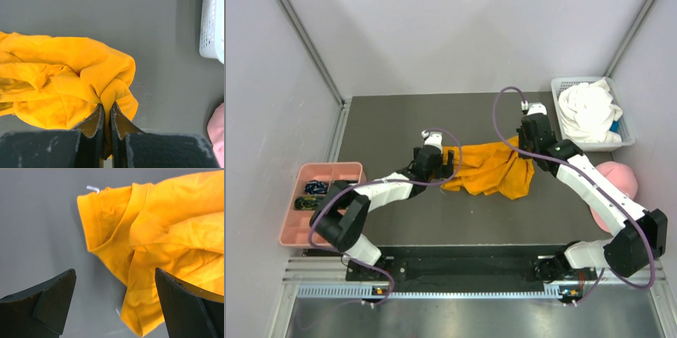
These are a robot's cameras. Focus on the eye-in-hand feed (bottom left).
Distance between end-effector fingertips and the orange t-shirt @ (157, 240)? 6.4 cm.
